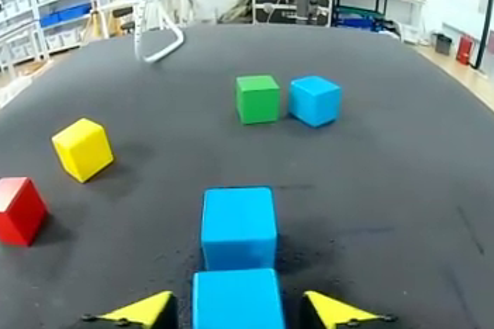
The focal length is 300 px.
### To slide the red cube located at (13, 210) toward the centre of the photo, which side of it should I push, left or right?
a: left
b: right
a

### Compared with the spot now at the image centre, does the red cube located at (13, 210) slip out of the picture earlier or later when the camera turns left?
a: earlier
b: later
b

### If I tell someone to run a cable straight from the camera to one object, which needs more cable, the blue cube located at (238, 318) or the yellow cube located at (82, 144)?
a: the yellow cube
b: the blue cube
a

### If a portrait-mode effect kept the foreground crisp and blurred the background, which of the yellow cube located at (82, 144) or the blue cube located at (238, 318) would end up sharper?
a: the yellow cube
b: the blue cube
b

